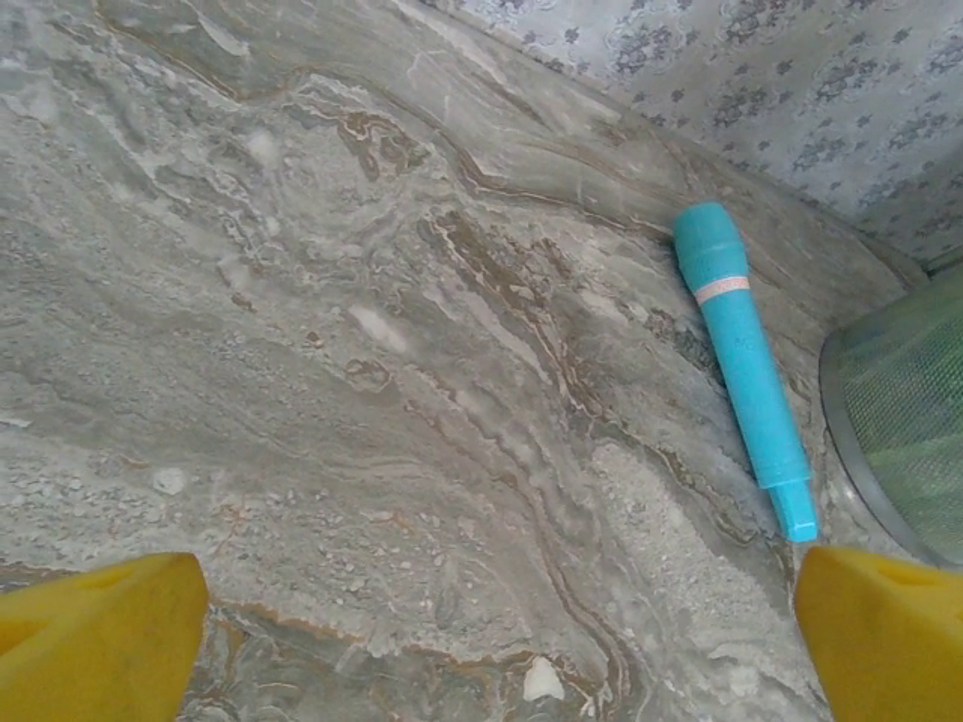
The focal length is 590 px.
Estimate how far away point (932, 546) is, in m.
0.438
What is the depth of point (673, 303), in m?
0.419
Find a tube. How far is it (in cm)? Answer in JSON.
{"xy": [745, 361], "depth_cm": 39.7}
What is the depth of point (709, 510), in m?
0.357
